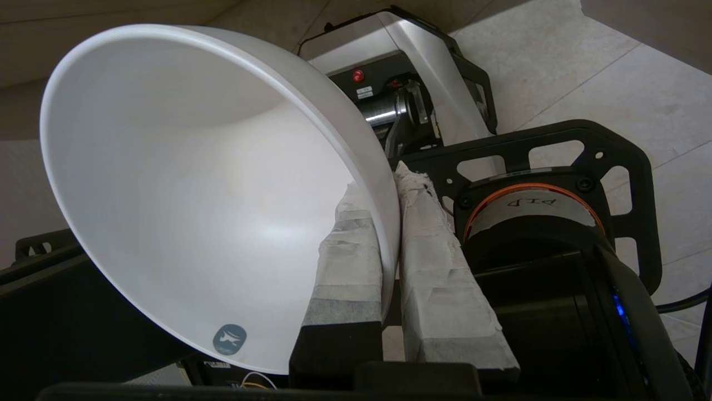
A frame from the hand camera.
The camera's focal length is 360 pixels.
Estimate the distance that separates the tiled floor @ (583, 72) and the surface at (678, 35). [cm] Approximately 61.8 centimeters.
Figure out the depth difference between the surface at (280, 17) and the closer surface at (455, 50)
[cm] Approximately 24.9 centimeters.
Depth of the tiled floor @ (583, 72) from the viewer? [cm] Approximately 95.2 centimeters.
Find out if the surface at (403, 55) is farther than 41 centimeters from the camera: Yes.
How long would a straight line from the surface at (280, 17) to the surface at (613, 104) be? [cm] Approximately 99.9 centimeters.
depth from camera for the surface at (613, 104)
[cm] Approximately 97.3 centimeters.
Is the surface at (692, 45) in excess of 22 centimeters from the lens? Yes.
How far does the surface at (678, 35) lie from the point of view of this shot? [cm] Approximately 40.6 centimeters.
